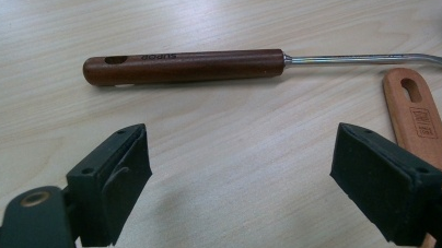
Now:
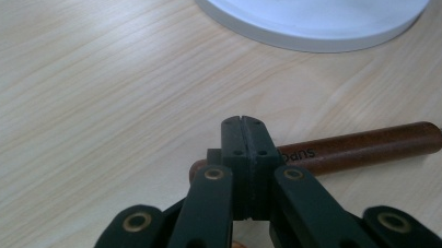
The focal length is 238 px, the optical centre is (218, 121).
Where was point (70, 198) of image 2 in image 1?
[284, 34]
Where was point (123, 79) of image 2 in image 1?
out of view
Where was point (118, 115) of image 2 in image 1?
[310, 1]
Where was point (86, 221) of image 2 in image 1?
[296, 47]
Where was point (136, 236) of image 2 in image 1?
on the gripper
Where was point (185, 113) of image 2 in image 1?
[357, 9]
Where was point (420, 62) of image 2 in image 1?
out of view
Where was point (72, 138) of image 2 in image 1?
[280, 7]
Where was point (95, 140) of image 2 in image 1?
[296, 11]
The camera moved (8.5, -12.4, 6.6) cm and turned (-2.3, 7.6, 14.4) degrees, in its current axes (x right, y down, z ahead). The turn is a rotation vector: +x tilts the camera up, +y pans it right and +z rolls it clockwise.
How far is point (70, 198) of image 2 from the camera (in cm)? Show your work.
In image 1: (284, 34)
Lens distortion: small
With the camera's turn undone = (284, 34) rotated by (2.3, -7.6, -14.4) degrees = (228, 15)
Parallax in y = 15 - 198 = -183 px
Pixels from centre = 15 - 121 = -106 px
Depth = (focal length × move down - pixels from centre × move ahead) / parallax = (238 × (-12.4) - (-106) × 6.6) / (-183) = (-2951.2 - (-699.6)) / (-183) = -2251.6 / (-183) = 12.3 cm
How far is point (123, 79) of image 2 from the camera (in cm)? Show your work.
In image 1: out of view, so can't triangulate
Estimated depth ≈ 15.7 cm
